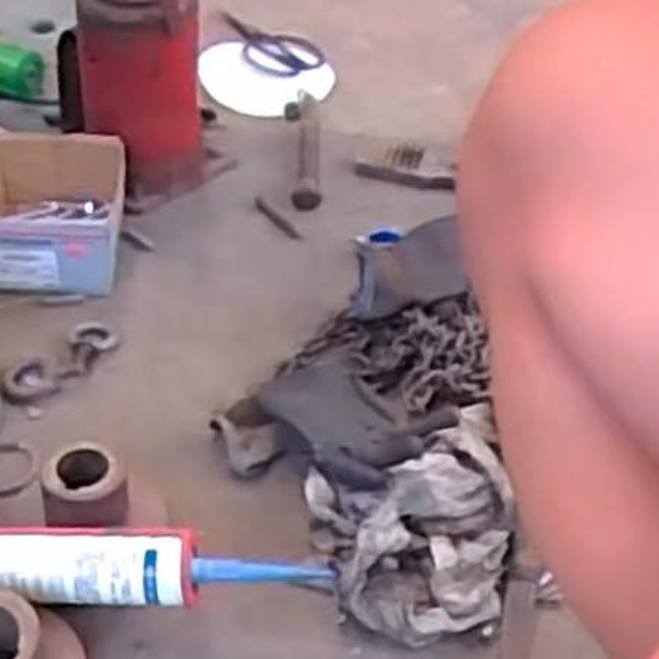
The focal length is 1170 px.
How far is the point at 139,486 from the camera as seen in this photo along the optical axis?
922 millimetres

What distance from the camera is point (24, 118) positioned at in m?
1.405

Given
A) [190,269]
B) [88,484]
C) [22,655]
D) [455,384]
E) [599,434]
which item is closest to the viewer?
[599,434]

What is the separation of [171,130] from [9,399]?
35.3 cm

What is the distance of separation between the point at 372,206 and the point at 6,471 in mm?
535

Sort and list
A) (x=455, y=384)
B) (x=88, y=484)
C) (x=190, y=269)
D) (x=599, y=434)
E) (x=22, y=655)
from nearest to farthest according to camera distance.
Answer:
1. (x=599, y=434)
2. (x=22, y=655)
3. (x=88, y=484)
4. (x=455, y=384)
5. (x=190, y=269)

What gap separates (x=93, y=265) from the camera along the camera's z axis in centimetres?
113.8

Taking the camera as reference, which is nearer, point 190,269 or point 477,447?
point 477,447

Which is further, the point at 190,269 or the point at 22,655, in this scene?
the point at 190,269

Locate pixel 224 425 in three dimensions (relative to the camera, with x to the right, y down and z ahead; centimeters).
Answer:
(-8.9, 8.2, 98.6)

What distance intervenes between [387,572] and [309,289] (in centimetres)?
42.0

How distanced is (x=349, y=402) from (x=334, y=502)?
0.393 feet

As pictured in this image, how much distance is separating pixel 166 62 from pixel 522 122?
821mm

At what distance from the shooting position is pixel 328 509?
90.7 centimetres

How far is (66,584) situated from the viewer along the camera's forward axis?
31.23 inches

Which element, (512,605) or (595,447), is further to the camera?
(512,605)

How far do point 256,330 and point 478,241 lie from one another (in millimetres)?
699

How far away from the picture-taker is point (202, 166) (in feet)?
4.423

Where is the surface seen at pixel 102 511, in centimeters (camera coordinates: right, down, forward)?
(-16.4, 13.1, 83.3)

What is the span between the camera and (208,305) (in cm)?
115.2

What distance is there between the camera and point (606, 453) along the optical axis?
456 mm

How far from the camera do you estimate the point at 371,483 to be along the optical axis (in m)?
0.908

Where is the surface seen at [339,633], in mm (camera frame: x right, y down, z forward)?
(7, 226, 859)
